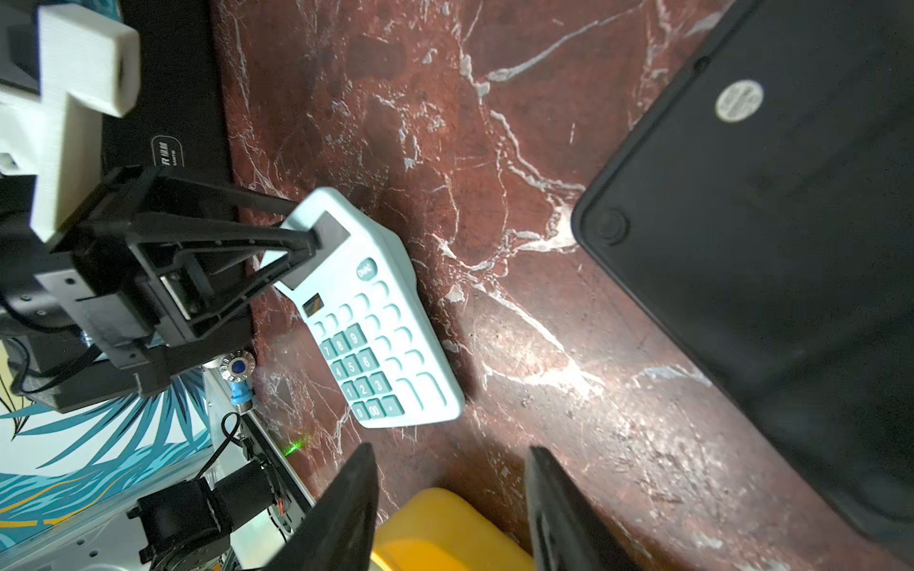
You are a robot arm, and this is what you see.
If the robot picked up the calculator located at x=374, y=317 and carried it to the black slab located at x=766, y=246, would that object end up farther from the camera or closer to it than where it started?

closer

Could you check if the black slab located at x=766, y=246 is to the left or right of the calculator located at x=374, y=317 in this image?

right

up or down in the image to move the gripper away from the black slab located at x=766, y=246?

down

